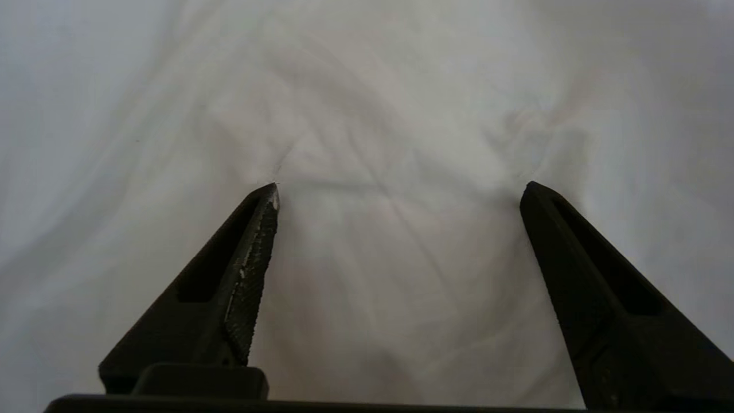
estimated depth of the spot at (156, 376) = 6 cm
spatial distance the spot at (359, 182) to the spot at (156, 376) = 9 cm
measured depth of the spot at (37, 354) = 13 cm
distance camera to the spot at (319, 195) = 14 cm
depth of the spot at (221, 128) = 14 cm
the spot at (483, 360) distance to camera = 13 cm
